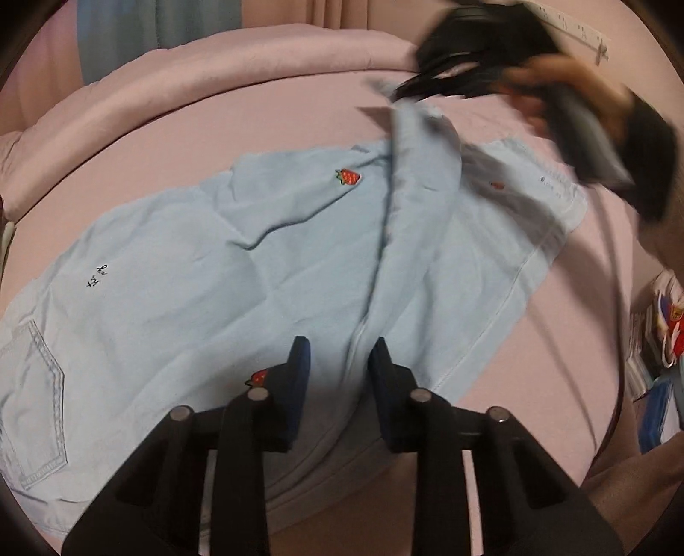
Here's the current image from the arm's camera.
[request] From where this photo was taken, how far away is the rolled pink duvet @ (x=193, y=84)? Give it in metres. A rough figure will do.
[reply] 0.29 m
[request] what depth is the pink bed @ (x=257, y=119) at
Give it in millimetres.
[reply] 273 mm
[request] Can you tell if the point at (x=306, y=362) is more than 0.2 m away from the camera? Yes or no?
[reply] no
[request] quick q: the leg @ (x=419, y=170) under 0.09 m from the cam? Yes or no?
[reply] no
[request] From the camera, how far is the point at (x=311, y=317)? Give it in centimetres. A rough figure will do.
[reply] 13 cm
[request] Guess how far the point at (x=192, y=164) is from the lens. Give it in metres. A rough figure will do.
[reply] 0.21 m
